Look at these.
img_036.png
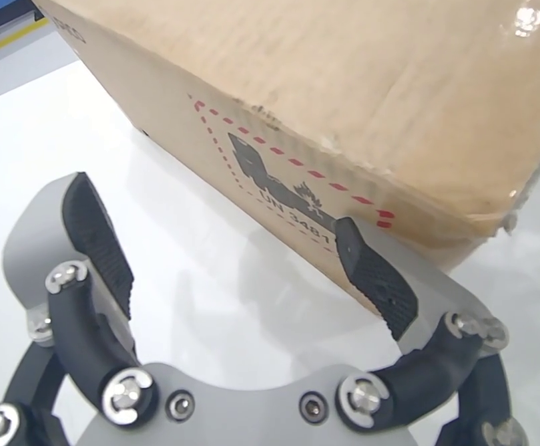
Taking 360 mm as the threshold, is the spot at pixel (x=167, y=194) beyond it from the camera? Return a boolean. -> false
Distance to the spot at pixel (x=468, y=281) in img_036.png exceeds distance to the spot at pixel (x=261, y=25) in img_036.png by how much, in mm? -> 109 mm
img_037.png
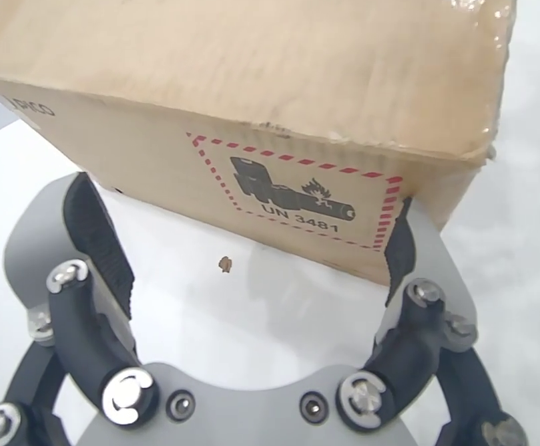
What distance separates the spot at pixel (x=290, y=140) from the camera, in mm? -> 110 mm
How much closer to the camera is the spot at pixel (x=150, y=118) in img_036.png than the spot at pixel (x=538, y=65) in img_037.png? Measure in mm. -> 61 mm
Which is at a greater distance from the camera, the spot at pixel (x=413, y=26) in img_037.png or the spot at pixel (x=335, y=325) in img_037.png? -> the spot at pixel (x=335, y=325) in img_037.png
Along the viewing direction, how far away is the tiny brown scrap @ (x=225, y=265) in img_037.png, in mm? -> 270 mm
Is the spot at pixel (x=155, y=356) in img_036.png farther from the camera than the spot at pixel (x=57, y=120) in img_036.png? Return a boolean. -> false
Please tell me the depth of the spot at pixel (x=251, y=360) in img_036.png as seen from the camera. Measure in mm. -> 222 mm
